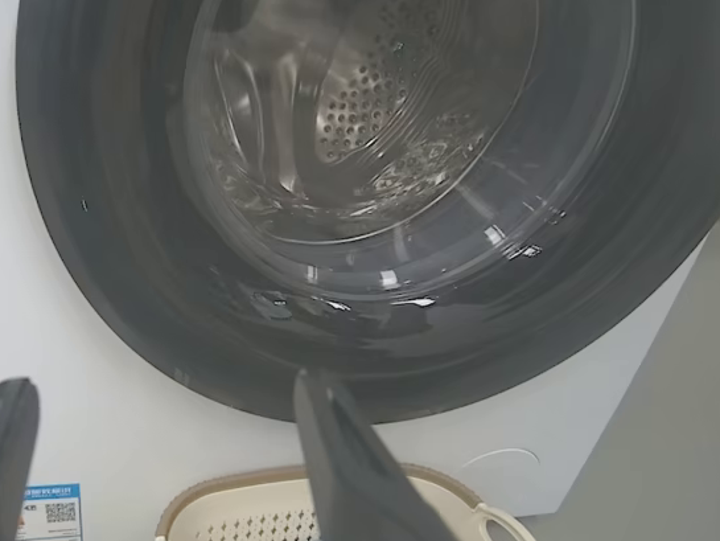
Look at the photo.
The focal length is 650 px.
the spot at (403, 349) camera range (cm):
51
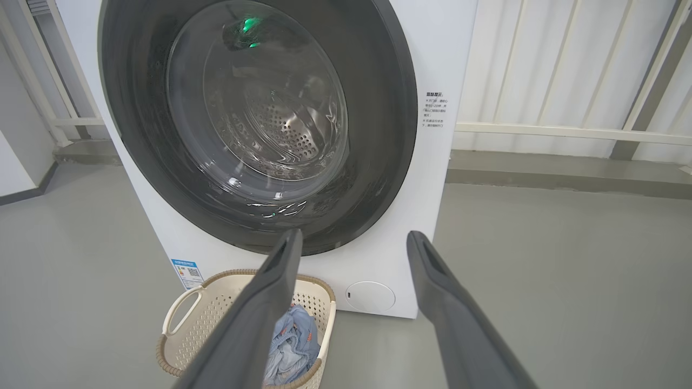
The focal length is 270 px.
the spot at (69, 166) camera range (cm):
140
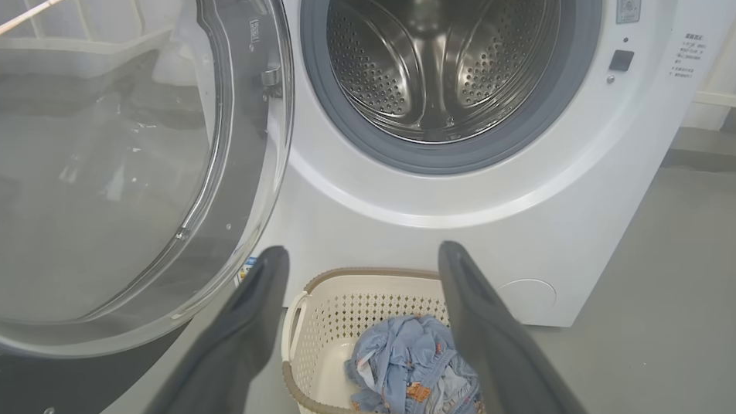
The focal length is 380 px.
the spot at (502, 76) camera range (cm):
46
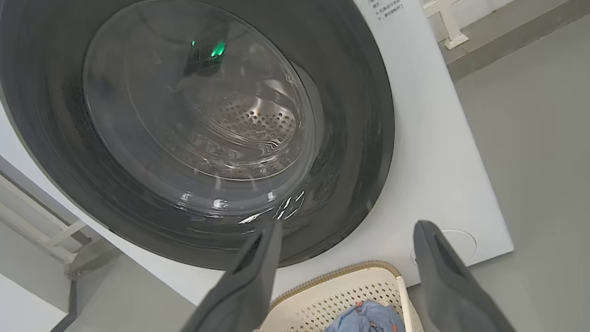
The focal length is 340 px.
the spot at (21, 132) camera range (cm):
45
